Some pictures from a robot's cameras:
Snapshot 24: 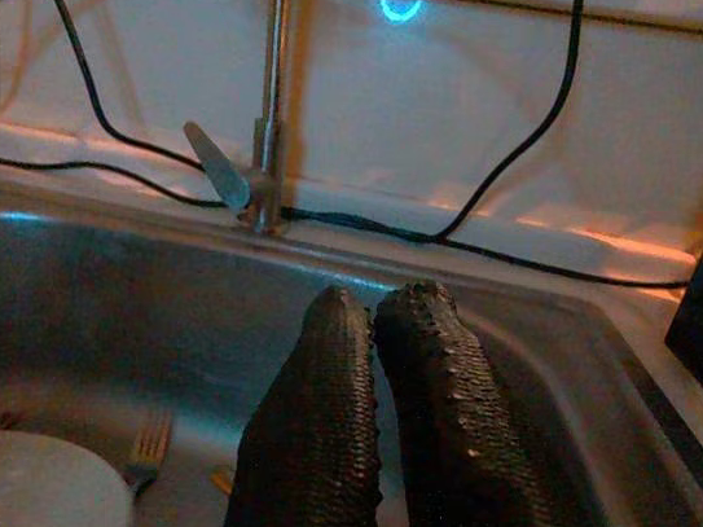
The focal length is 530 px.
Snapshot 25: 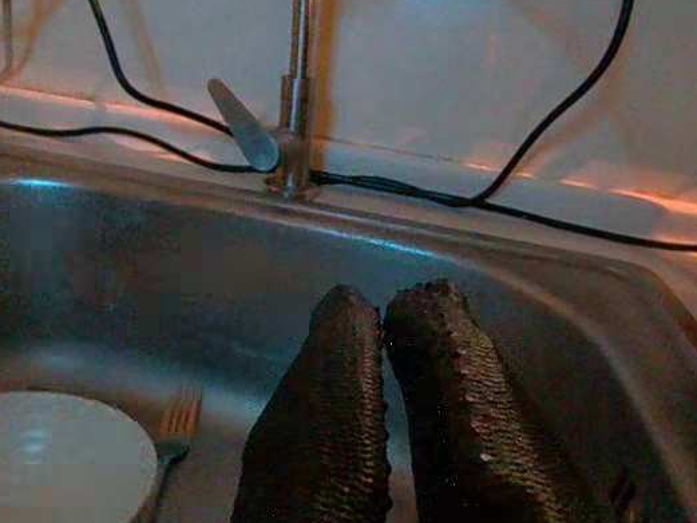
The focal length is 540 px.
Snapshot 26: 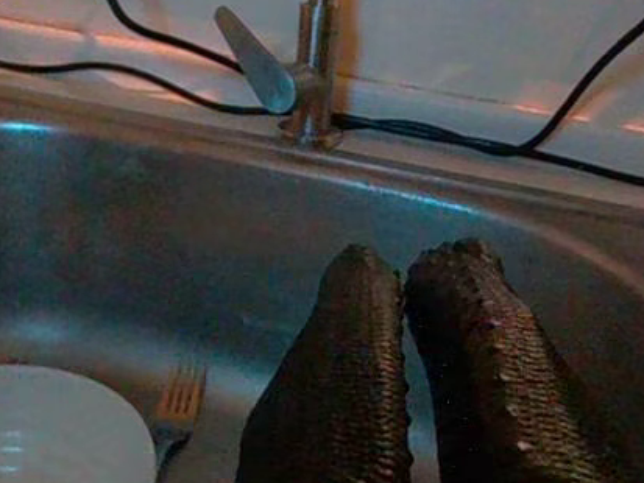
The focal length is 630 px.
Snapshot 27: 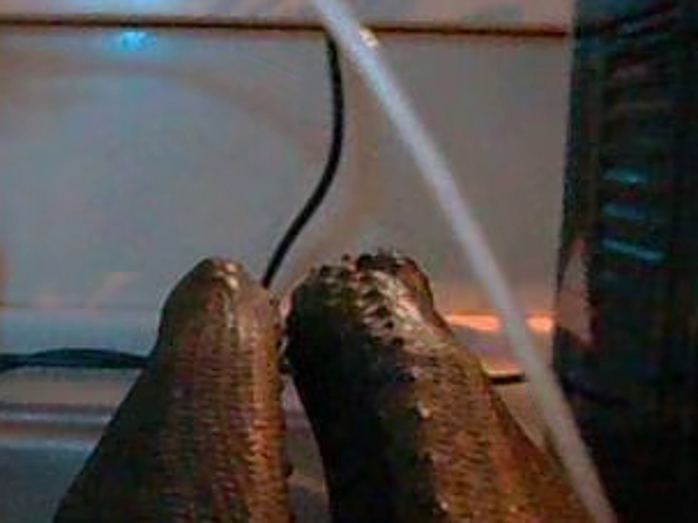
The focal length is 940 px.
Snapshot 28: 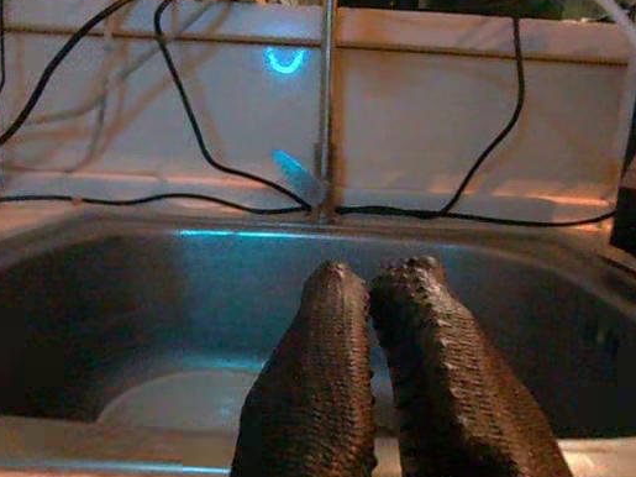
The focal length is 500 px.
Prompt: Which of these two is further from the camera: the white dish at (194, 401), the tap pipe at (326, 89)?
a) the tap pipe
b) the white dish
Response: a)

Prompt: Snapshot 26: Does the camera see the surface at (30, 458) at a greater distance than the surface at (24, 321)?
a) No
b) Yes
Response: a)

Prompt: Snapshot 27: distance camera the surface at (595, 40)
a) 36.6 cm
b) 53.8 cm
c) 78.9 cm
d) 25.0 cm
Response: a)

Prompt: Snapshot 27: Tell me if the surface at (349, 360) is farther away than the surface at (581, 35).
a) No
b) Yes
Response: a)

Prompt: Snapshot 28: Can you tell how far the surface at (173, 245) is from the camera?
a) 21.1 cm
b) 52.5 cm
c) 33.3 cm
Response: b)

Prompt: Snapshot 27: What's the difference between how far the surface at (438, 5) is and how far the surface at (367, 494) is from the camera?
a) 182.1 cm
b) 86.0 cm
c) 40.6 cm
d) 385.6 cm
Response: c)

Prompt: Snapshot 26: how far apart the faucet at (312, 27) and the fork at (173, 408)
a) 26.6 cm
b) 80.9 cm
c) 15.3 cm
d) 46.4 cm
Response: a)

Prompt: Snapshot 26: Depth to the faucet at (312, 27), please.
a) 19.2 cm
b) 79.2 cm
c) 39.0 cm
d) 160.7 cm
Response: c)

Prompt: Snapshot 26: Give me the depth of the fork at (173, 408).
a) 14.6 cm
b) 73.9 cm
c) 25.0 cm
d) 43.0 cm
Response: d)

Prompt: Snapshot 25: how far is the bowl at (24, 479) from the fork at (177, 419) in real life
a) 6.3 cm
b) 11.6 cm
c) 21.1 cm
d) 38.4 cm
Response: b)

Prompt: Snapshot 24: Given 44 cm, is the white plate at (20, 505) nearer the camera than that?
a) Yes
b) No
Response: a)

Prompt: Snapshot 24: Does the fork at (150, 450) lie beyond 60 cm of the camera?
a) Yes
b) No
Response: b)

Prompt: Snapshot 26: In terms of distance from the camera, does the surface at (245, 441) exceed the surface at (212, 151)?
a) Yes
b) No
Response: b)

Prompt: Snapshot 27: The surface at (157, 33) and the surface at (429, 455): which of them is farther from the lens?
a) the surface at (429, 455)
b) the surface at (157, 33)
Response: b)

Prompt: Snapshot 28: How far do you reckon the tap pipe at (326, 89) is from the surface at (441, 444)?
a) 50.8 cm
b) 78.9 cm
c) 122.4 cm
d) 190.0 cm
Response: a)

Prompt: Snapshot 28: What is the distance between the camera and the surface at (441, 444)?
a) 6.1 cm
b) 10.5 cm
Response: a)

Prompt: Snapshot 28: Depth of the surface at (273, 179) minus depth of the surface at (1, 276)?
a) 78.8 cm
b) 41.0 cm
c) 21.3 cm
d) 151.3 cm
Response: c)

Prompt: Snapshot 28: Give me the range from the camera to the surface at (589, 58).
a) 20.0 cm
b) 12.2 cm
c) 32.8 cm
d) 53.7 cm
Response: d)

